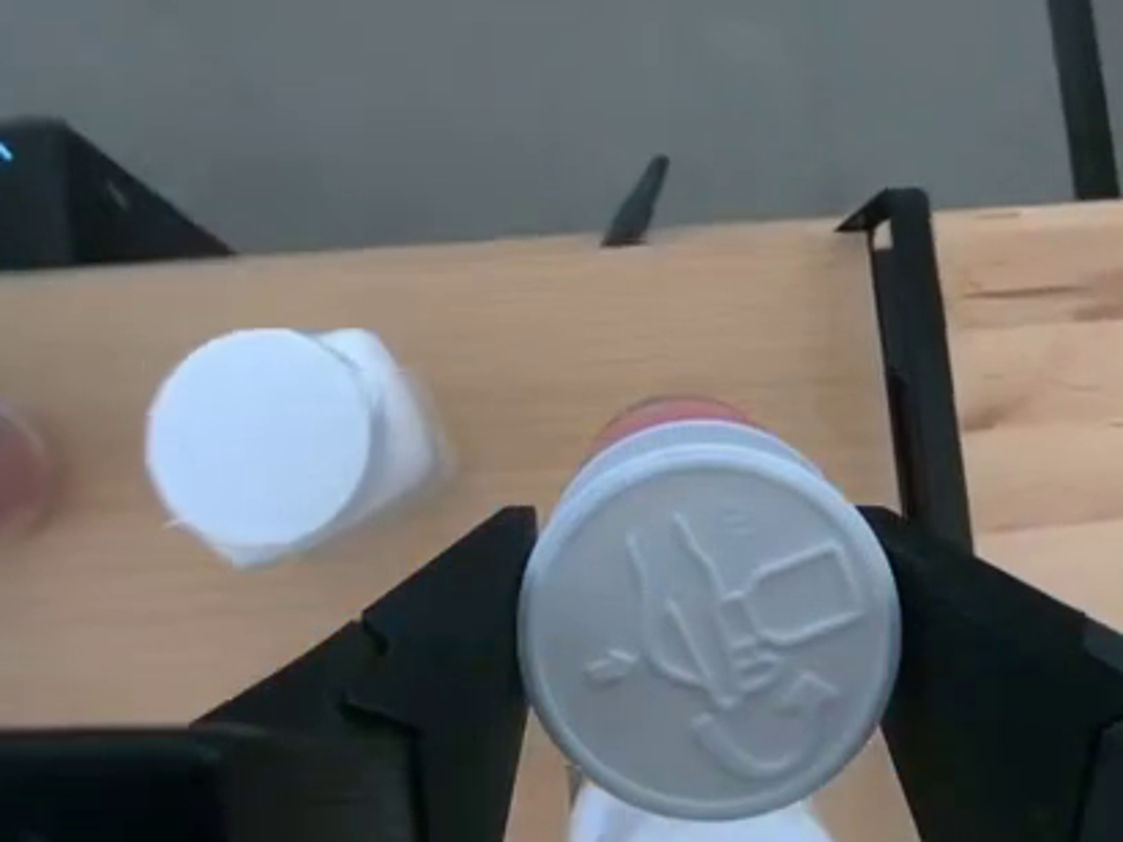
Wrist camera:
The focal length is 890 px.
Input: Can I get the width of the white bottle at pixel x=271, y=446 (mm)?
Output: about 49 millimetres
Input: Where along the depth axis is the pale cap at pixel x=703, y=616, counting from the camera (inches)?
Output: about 3.5 inches
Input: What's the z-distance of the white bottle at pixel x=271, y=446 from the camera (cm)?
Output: about 16.2 centimetres
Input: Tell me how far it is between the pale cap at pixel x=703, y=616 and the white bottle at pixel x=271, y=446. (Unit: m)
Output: about 0.104 metres
